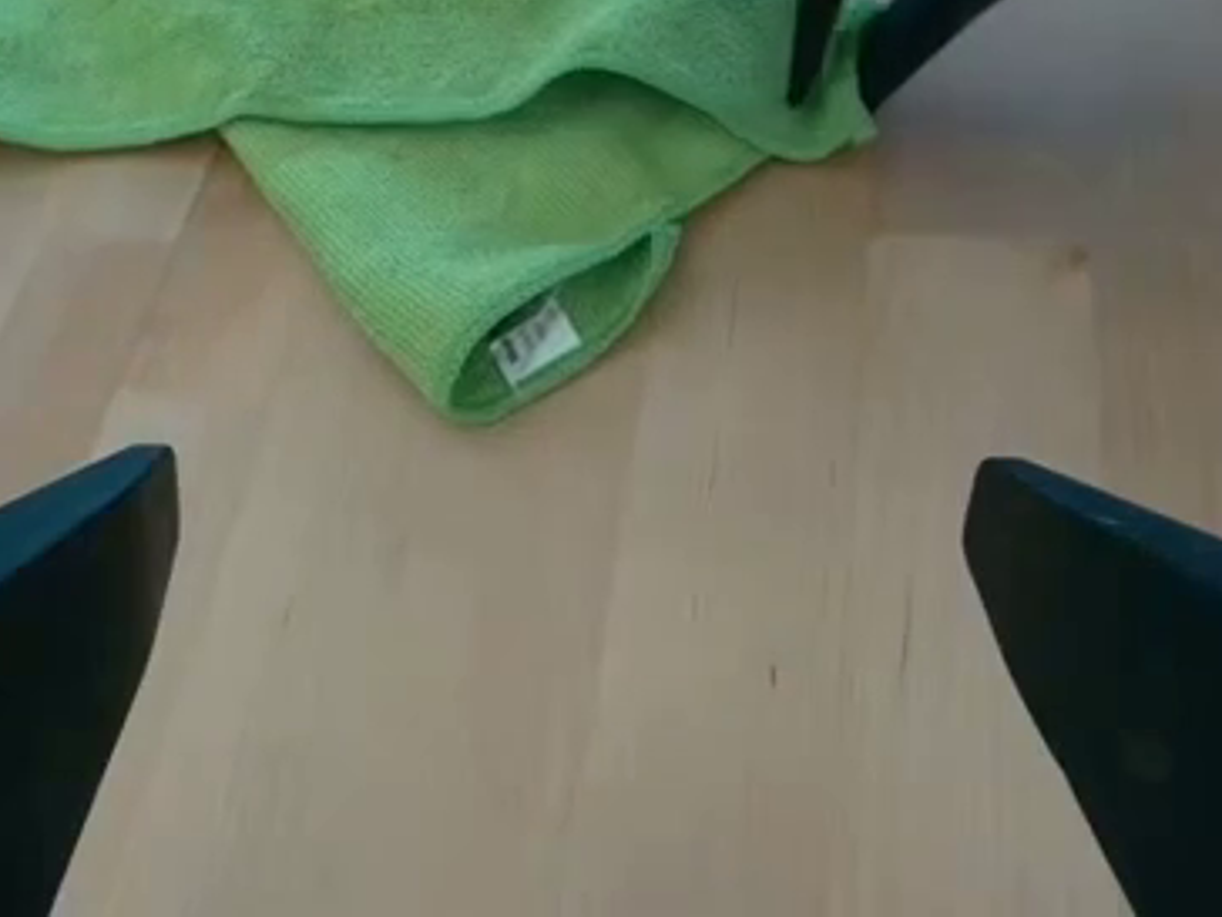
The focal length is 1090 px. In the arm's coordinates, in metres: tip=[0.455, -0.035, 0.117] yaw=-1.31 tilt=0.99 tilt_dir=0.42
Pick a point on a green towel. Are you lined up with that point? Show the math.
Green towel: at (478, 72)
Going straight down, the gripper lands at: (693, 786)
Gap right in the picture ≈ -0.038 m
Gap up in the picture ≈ 0.192 m
Picture right, in the arm's axes = (cos(yaw), sin(yaw)) = (cos(-1.31), sin(-1.31)) = (0.258, -0.966)
Picture up, in the arm's axes = (-sin(yaw), cos(yaw)) = (0.966, 0.258)
Move = gap right × picture right + gap up × picture up = -0.038 × (0.258, -0.966) + 0.192 × (0.966, 0.258) = (0.176, 0.086) m
Goal = tip + move = (0.455, -0.035) + (0.176, 0.086) = (0.631, 0.051) m
Length of the move = √(0.176² + 0.086²) = 0.196 m
Lined up (within 0.02 m)? 0.196 ≥ 0.02, so no
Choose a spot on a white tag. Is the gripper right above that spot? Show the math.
White tag: at (535, 340)
Going straight down, the gripper lands at: (693, 786)
Gap right in the picture ≈ -0.026 m
Gap up in the picture ≈ 0.101 m
Picture right, in the arm's axes = (cos(yaw), sin(yaw)) = (cos(-1.31), sin(-1.31)) = (0.258, -0.966)
Picture up, in the arm's axes = (-sin(yaw), cos(yaw)) = (0.966, 0.258)
Move = gap right × picture right + gap up × picture up = -0.026 × (0.258, -0.966) + 0.101 × (0.966, 0.258) = (0.091, 0.051) m
Goal = tip + move = (0.455, -0.035) + (0.091, 0.051) = (0.546, 0.016) m
Length of the move = √(0.091² + 0.051²) = 0.104 m
Lined up (within 0.02 m)? 0.104 ≥ 0.02, so no
